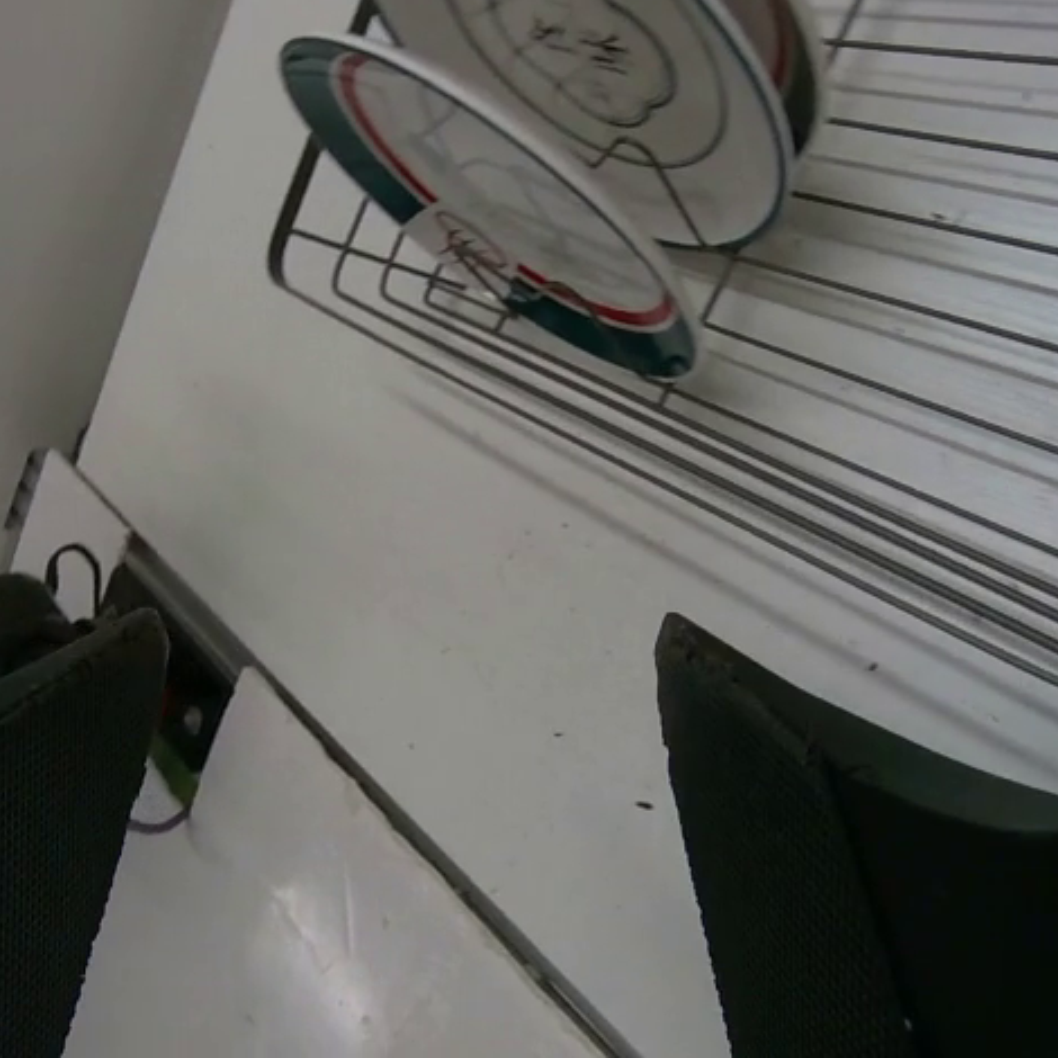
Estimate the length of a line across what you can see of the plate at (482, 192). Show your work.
Physical size ≈ 19.1 cm
Edges: (281, 49), (704, 348)
Size in pixels = √((704 - 281)² + (348 - 49)²) = 518 px
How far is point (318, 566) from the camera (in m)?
0.57
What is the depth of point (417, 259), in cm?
53.9
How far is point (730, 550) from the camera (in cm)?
37.8
